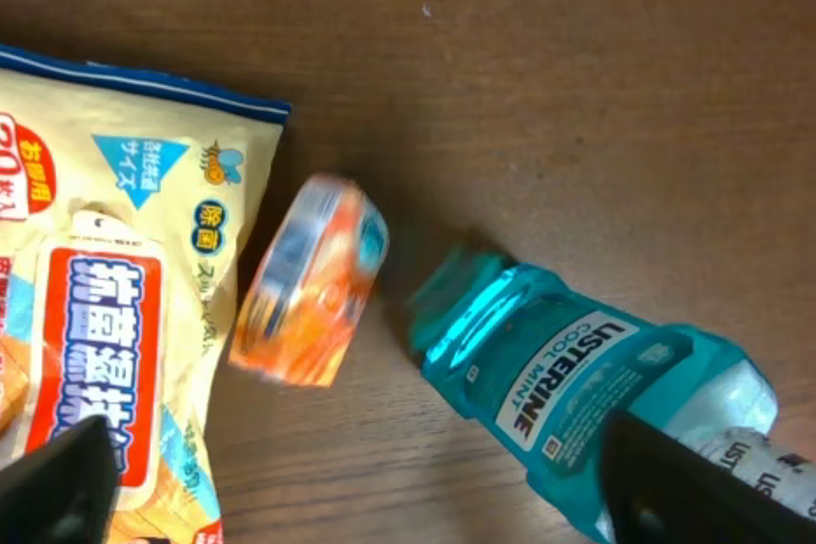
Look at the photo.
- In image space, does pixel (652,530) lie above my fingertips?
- No.
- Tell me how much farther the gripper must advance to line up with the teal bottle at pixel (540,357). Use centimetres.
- Close to 10.0 centimetres.
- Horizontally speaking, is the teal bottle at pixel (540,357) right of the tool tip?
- Yes.
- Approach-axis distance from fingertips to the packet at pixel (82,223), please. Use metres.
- Around 0.113 metres to go.
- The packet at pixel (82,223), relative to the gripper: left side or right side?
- Left, that's it.
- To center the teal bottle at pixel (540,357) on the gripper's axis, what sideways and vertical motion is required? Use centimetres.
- Move the gripper 6.7 centimetres right and 5.9 centimetres down.
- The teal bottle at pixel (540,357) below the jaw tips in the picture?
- No.
